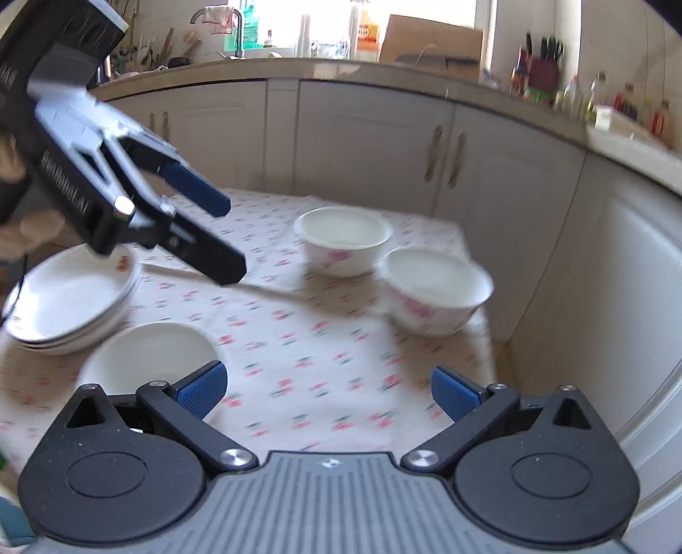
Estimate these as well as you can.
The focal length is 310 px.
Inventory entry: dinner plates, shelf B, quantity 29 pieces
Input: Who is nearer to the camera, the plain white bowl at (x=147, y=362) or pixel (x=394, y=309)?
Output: The plain white bowl at (x=147, y=362).
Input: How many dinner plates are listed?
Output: 29 pieces
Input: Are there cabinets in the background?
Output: Yes, there are.
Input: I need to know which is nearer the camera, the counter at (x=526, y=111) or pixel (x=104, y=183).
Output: Pixel (x=104, y=183).
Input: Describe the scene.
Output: A black gripper with blue pads reaches over a table covered in a white cloth with a small red print, with white bowls and a stack of white dishes on it. Another gripper comes in from the left. Behind the table are pale kitchen cabinets under a counter holding bottles, knives and a wooden board.
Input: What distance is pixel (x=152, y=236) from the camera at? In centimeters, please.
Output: 10.3 centimeters.
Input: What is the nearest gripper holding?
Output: It is open and holding nothing.
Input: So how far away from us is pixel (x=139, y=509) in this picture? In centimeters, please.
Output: 3.3 centimeters.
